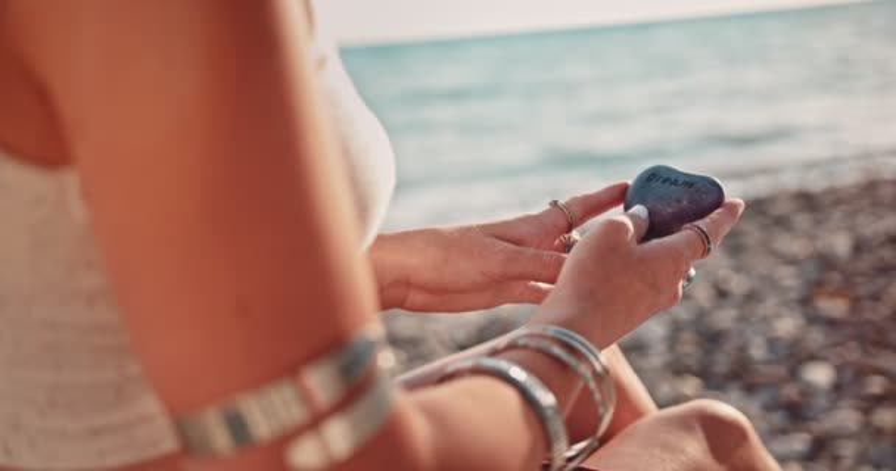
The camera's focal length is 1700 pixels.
Measure longest side of the silver bangle at <279, 402>. Give it in cm. Number only.
Answer:
8.5
Figure out the length of the heart-shaped stone at <674, 197>. Give it in cm. Number only.
Answer:
5.5
Let me know the depth of the silver bangle at <279, 402>. Give it in cm. Number only.
Answer:
64.2
The heart-shaped stone at <674, 197> is how far from the camera (cm)? Number only.
Answer:
93.2
How far apart, point to point, are the heart-shaped stone at <674, 197> and the silver bangle at <279, 402> (cm)? Number only.
Answer:
35.5
